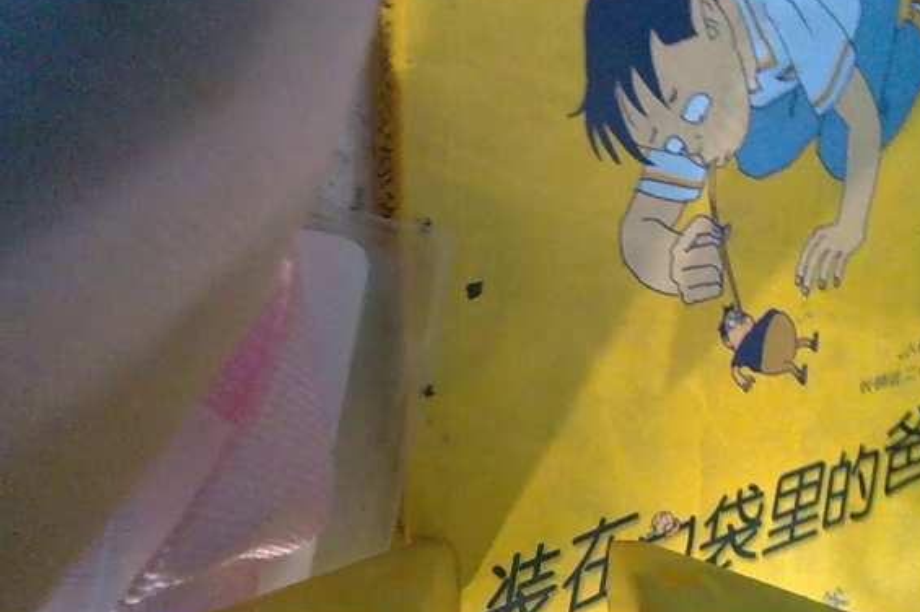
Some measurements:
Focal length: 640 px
Operator: How far away from the viewer does the book at <554, 375> sit in millimeters? Number only.
Robot: 94
Operator: wrist camera vertical offset from the tool axis to the book at <554, 375>
Use millimeters.
Robot: up 25
Operator: Left/right offset of the book at <554, 375> with respect to the end effector in millimeters?
Robot: right 3
